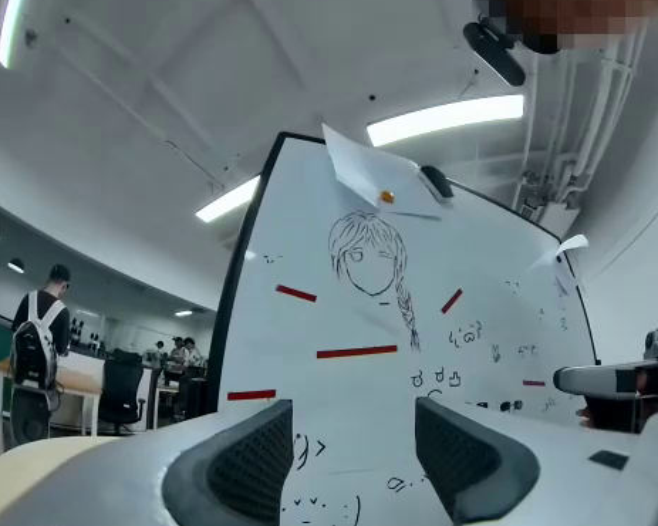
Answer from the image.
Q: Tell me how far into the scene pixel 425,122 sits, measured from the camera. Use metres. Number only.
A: 1.372
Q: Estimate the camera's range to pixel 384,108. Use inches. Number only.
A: 80.0
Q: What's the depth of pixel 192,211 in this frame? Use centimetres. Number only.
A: 324.2
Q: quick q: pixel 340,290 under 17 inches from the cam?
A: Yes
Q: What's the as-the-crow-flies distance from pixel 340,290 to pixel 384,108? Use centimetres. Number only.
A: 245.2
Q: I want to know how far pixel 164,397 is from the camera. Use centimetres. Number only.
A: 237.6
